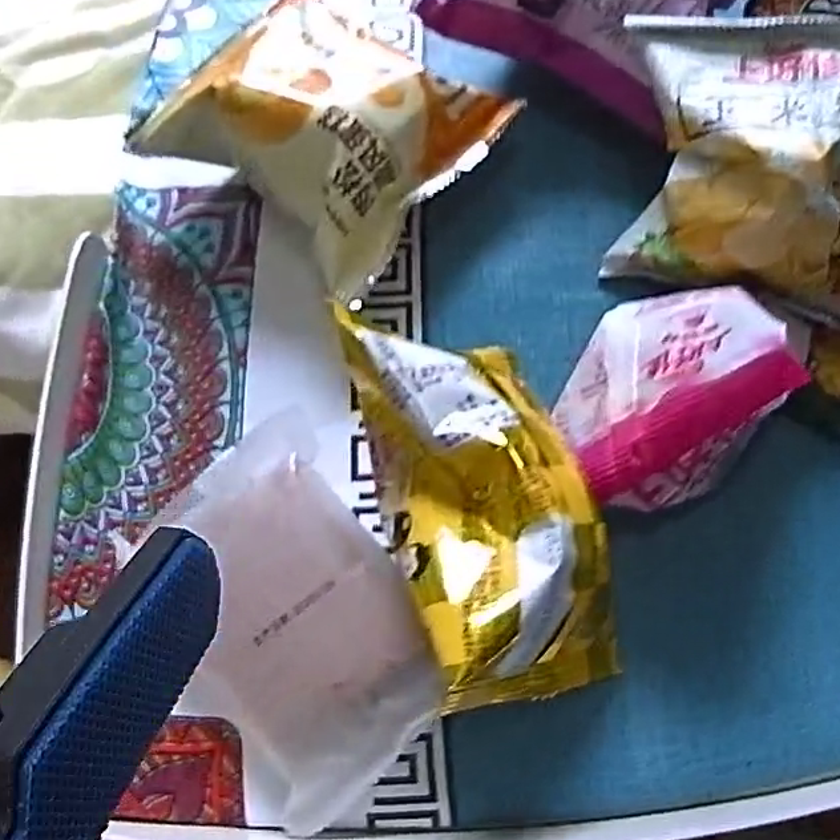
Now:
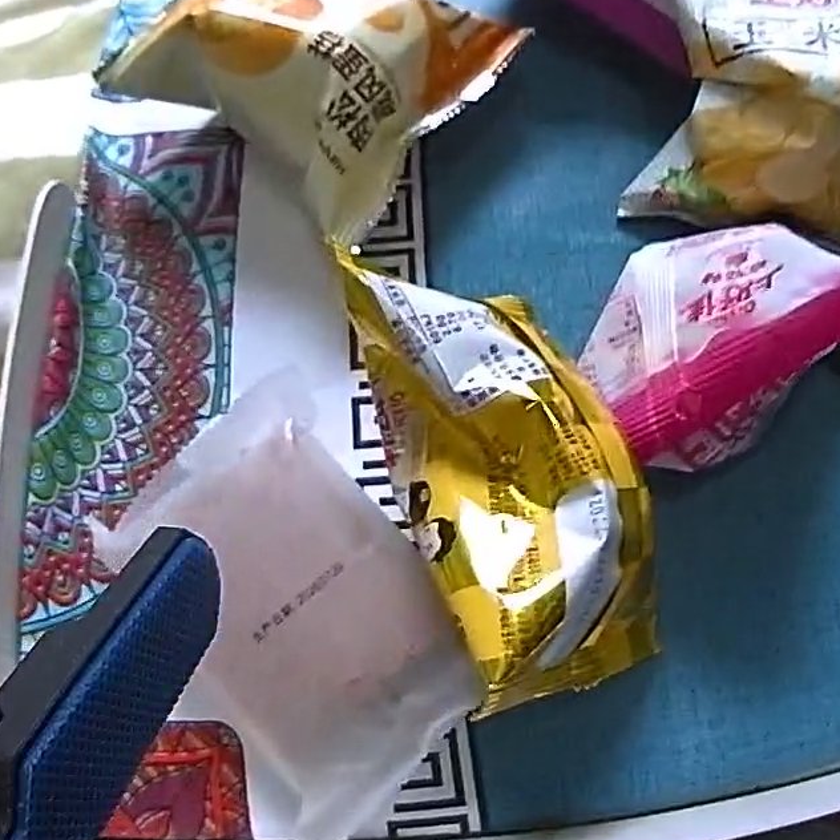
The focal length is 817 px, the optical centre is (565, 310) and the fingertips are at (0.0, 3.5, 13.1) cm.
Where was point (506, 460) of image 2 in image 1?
[477, 495]
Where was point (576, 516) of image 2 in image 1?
[534, 545]
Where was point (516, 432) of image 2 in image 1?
[486, 471]
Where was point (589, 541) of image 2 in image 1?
[544, 567]
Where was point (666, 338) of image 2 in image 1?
[628, 391]
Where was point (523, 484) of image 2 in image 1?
[491, 516]
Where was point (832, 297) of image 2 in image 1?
[770, 359]
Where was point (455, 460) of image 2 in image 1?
[435, 494]
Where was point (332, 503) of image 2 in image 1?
[329, 529]
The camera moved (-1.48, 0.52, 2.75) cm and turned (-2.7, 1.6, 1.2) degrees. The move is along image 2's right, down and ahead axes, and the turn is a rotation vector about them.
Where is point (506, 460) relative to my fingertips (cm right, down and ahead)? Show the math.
Same point in image 1: (477, 495)
Lens distortion: small
With the camera's turn undone = (477, 495) rotated by (2.7, -1.6, -1.2) degrees = (458, 457)
Parallax in x = 458 - 506 = -48 px
Pixels from centre = 458 - 565 = -107 px
Depth = (focal length × move right - pixels from centre × move ahead) / parallax = (817 × (-1.48) - (-107) × 2.75) / (-48) = (-1209.16 - (-294.25)) / (-48) = -914.91 / (-48) = 19.1 cm
Right of the camera = (x - centre x) × depth / focal length = (506 - 565) × 19.1 / 817 = -1.4 cm
Down from the camera = (y - centre y) × depth / focal length = (460 - 310) × 19.1 / 817 = 3.5 cm
Offset = (right, down, depth) - fingertips = (-1.4, 3.5, 19.1) - (0.0, 3.5, 13.1) = (-1.4, 0.0, 6.0) cm
Between the fingers? no
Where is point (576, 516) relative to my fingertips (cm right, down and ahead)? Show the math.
Same point in image 1: (534, 545)
Lens distortion: small
With the camera's turn undone = (534, 545) rotated by (2.7, -1.6, -1.2) degrees = (516, 505)
Parallax in x = 516 - 576 = -60 px
Pixels from centre = 516 - 565 = -49 px
Depth = (focal length × move right - pixels from centre × move ahead) / parallax = (817 × (-1.48) - (-49) × 2.75) / (-60) = (-1209.16 - (-134.75)) / (-60) = -1074.41 / (-60) = 17.9 cm
Right of the camera = (x - centre x) × depth / focal length = (576 - 565) × 17.9 / 817 = 0.2 cm
Down from the camera = (y - centre y) × depth / focal length = (516 - 310) × 17.9 / 817 = 4.5 cm
Offset = (right, down, depth) - fingertips = (0.2, 4.5, 17.9) - (0.0, 3.5, 13.1) = (0.2, 1.0, 4.8) cm
Between the fingers? no
